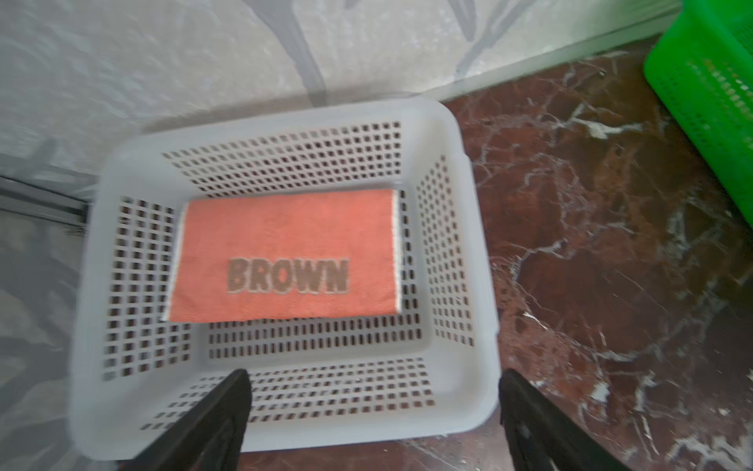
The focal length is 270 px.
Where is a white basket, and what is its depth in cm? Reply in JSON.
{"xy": [354, 380], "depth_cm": 25.8}
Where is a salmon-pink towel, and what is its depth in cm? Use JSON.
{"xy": [281, 256], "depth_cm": 31.4}
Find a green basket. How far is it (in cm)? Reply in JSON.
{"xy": [688, 62], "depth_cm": 29.0}
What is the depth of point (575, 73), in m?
0.361
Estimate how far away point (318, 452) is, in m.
0.293
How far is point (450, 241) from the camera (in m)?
0.251
